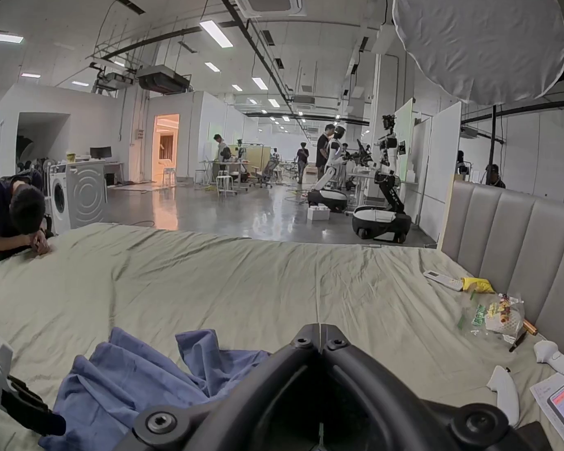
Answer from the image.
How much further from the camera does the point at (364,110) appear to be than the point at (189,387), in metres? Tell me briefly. 6.22 metres, approximately.
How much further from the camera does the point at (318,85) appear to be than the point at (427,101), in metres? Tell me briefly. 1.77 metres, approximately.
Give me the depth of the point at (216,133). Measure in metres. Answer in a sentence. It's 7.21 metres away.
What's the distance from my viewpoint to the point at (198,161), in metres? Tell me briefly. Approximately 6.77 metres.
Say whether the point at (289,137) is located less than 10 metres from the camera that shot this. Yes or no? Yes.
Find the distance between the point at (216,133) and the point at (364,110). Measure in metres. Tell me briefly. About 4.87 metres, straight-line.
